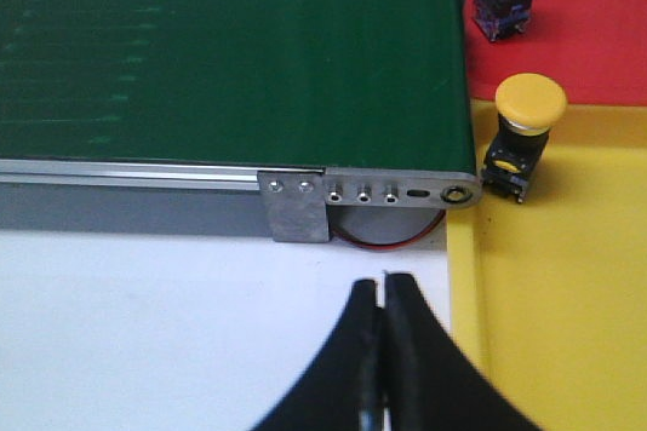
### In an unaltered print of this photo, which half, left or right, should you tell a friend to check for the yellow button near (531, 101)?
right

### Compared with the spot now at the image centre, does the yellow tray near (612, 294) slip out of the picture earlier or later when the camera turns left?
earlier

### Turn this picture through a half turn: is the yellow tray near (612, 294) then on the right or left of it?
left

